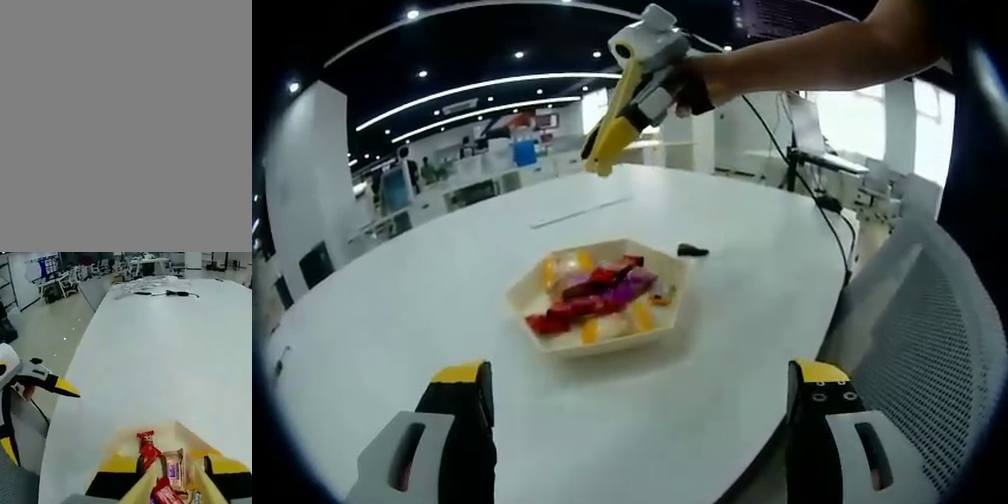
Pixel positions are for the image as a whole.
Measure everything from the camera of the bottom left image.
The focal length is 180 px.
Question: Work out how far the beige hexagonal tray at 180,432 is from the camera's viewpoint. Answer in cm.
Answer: It's 28.4 cm away.

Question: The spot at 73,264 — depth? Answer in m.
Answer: About 5.338 m from the camera.

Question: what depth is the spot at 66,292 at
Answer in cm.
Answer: Its depth is about 523.2 cm.

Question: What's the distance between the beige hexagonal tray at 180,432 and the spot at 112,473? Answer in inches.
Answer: Best guess: 9.0 in.

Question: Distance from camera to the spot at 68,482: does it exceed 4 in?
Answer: yep

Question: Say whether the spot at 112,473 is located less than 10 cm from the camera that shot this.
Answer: yep

